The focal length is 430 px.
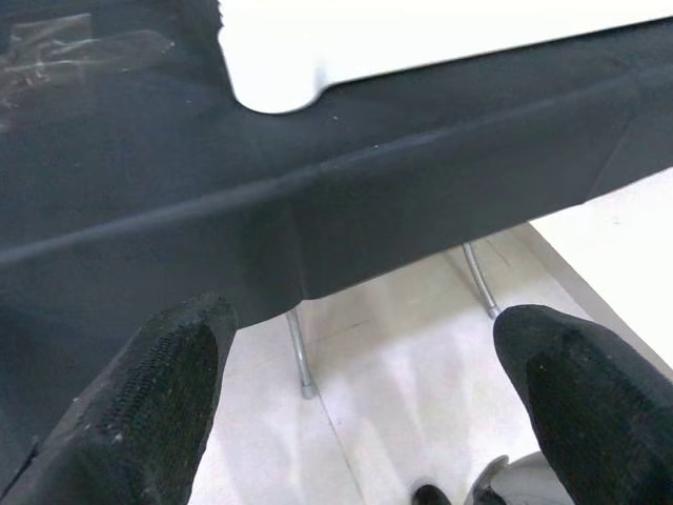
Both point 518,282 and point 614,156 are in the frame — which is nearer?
point 614,156

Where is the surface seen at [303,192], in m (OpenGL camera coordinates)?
(-0.019, 0.036, -0.246)

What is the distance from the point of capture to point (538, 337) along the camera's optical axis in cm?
8.6

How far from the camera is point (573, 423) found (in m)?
0.074

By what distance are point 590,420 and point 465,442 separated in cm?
82.5

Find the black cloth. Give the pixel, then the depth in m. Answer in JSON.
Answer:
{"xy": [347, 200], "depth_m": 0.260}

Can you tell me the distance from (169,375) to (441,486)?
82.1 centimetres

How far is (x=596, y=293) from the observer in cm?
90.4

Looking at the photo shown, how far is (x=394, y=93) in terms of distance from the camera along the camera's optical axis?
0.923 ft

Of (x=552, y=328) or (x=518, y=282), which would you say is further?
(x=518, y=282)

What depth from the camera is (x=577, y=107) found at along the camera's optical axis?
28.4 centimetres

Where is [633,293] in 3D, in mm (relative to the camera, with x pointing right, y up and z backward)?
(594, -77, -847)

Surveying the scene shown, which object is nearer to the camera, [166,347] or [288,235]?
[166,347]

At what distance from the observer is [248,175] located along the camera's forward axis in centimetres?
24.2

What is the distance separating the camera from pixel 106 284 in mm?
237

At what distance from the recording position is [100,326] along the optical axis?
0.253 metres

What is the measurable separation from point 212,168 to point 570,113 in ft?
0.772

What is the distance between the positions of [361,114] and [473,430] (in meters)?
0.732
